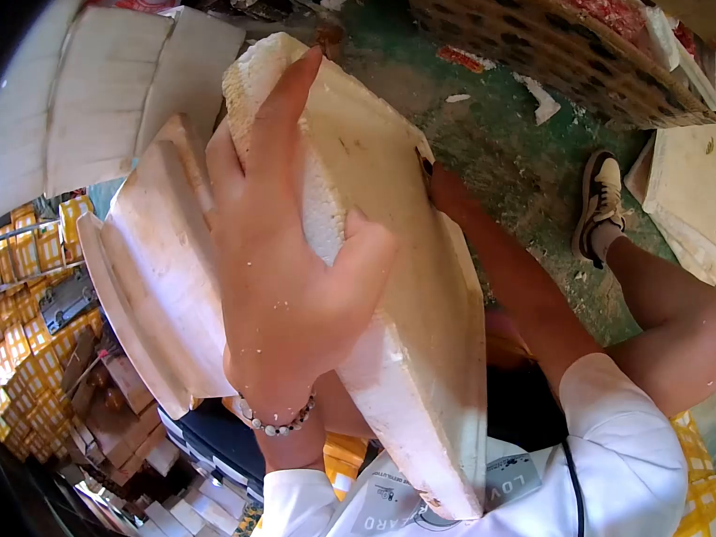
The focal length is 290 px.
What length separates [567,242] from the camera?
0.59 m

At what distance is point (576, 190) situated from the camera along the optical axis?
54.0cm

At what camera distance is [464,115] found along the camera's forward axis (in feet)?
1.91

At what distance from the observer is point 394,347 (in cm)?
14.8

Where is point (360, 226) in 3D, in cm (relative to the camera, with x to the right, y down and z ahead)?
(0.1, -1.8, 12.6)

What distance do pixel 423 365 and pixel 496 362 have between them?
378 millimetres

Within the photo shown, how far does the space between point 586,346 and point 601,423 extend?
0.355 ft

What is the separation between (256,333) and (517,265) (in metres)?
0.38

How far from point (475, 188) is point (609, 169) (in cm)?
34.3

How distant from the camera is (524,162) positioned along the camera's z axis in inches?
22.62

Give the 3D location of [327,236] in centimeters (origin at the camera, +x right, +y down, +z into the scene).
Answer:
(-1.5, -1.5, 13.8)

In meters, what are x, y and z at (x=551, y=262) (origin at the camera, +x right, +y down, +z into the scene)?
(0.498, -0.018, 0.630)

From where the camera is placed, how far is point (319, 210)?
0.14 metres

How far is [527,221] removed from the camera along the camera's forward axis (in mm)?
618

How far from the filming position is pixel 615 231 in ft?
1.40

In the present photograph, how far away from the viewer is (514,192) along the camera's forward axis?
607mm
